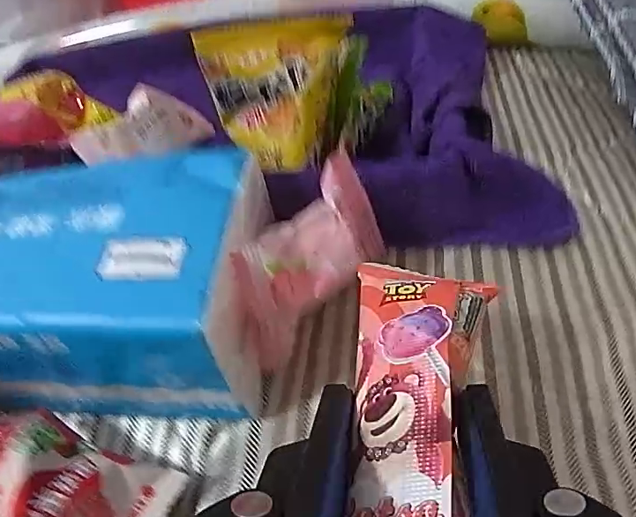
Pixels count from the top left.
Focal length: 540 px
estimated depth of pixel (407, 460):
9.7 cm
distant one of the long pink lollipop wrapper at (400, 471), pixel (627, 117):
pixel (627, 117)
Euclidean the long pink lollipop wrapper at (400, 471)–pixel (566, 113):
27.6 cm
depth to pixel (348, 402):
10.9 cm
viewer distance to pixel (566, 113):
29.9 cm
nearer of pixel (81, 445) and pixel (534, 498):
pixel (534, 498)
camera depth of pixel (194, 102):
34.7 cm
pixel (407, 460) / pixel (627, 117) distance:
29.1 cm
